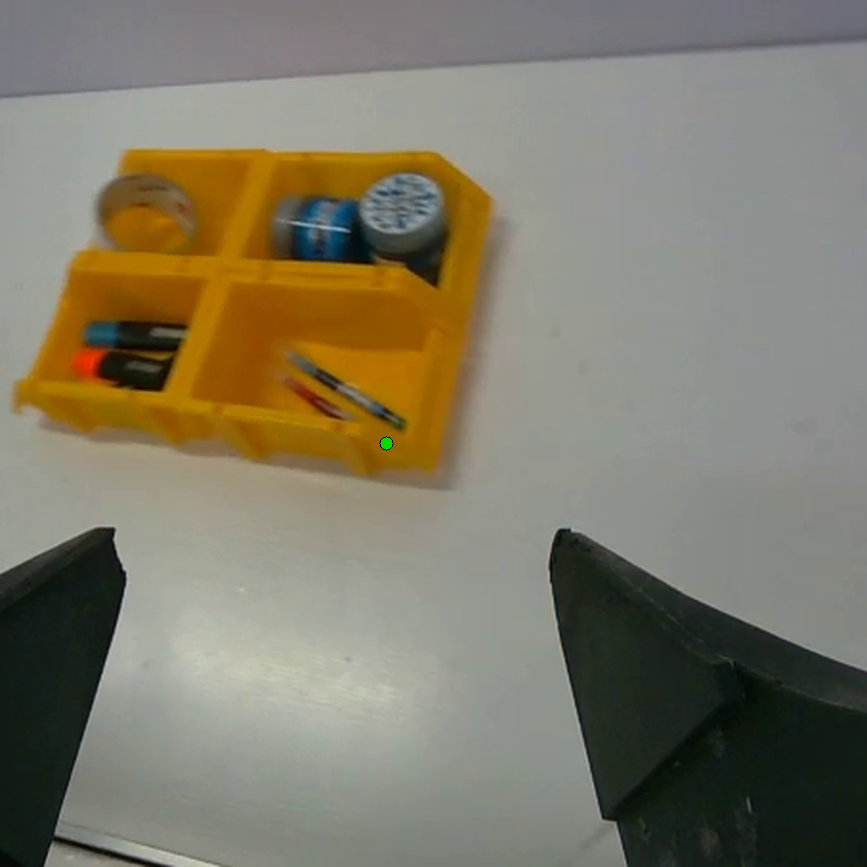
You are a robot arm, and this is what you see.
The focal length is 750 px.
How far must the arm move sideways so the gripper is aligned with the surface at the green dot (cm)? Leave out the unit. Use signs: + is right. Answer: +2.0
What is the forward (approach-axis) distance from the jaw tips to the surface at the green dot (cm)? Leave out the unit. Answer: 24.5
